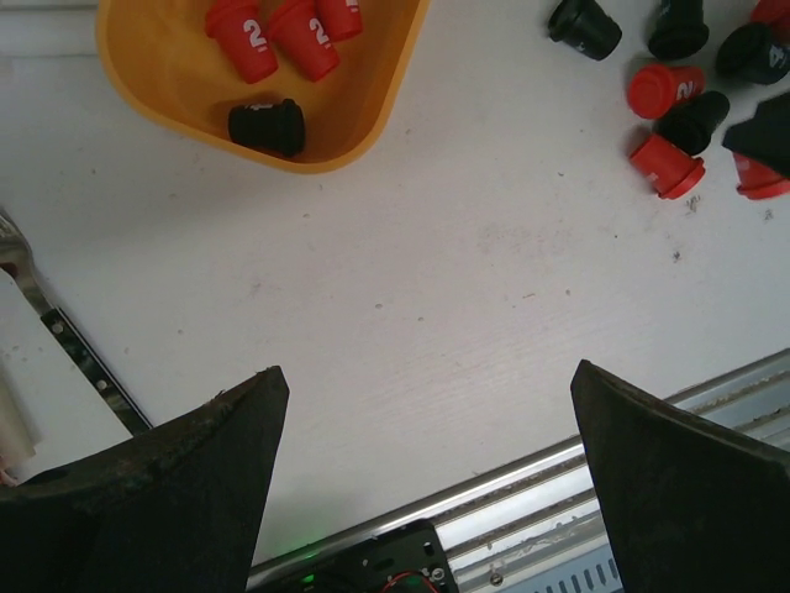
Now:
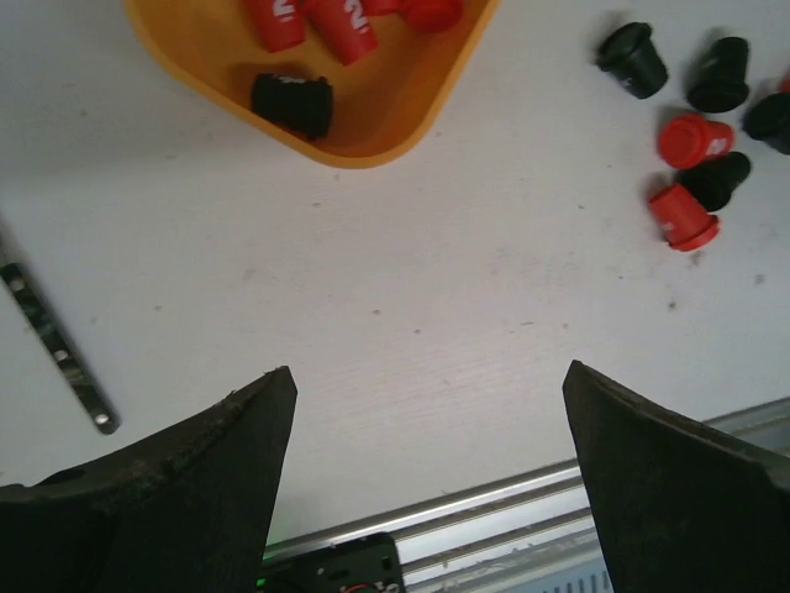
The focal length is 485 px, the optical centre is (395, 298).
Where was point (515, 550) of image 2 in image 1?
[559, 524]
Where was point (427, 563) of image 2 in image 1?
[472, 547]
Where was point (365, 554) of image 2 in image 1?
[406, 541]
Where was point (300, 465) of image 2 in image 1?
[330, 461]
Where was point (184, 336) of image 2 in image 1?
[206, 354]
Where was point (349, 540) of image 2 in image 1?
[390, 530]
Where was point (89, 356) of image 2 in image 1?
[128, 383]
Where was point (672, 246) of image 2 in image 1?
[661, 196]
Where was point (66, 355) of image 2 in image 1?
[106, 384]
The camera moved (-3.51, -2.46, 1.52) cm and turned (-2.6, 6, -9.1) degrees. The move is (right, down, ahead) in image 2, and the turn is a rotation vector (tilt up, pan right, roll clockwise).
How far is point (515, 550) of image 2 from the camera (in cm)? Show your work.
In image 1: (559, 524)
Lens distortion: small
With the camera's turn undone = (559, 524) rotated by (2.6, -6, 9.1) degrees = (468, 511)
Disparity in x = 468 - 515 = -47 px
Pixels from centre = 468 - 395 = 73 px
Depth = (focal length * move right - pixels from centre * move ahead) / disparity = (485 * (-3.51) - 73 * 1.52) / (-47) = (-1702.35 - 110.96) / (-47) = -1813.31 / (-47) = 38.6 cm
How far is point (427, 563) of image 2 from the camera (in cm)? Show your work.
In image 1: (472, 547)
Lens distortion: small
With the camera's turn undone = (472, 547) rotated by (2.6, -6, 9.1) degrees = (382, 523)
Disparity in x = 382 - 427 = -45 px
Pixels from centre = 382 - 395 = -13 px
Depth = (focal length * move right - pixels from centre * move ahead) / disparity = (485 * (-3.51) - (-13) * 1.52) / (-45) = (-1702.35 - (-19.76)) / (-45) = -1682.59 / (-45) = 37.4 cm
